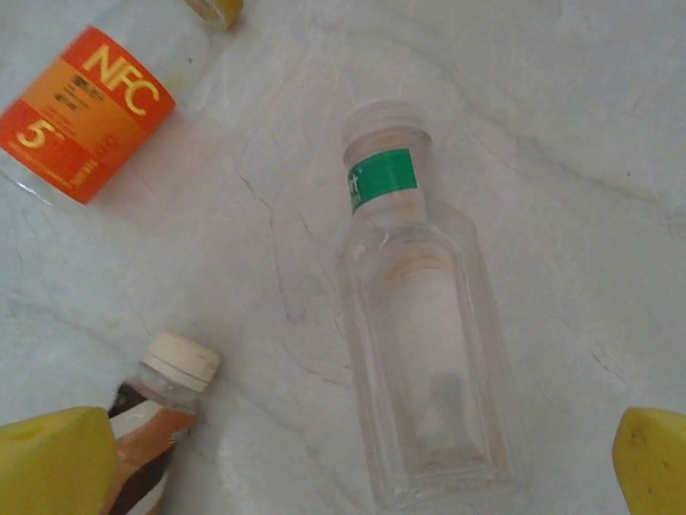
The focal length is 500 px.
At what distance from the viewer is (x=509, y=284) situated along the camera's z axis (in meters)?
0.23

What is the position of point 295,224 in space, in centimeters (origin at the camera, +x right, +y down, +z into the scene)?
(-2.4, -1.7, 26.2)

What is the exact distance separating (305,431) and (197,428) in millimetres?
56

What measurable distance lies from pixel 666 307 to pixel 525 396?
0.231 ft

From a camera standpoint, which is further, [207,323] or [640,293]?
[207,323]

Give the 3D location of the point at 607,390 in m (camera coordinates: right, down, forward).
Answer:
(0.110, 0.055, 0.206)

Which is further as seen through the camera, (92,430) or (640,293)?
(640,293)

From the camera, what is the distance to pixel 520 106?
0.25 meters

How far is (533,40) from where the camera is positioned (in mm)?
254

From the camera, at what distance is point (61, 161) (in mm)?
248

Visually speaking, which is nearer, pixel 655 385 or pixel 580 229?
pixel 655 385

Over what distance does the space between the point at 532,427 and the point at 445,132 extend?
5.71 inches

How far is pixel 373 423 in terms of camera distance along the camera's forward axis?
0.23 metres

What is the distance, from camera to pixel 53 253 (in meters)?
0.30

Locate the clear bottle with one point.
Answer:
(420, 361)

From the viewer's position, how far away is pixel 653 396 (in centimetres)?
20.1

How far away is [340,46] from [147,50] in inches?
4.10

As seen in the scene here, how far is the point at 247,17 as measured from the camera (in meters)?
0.31
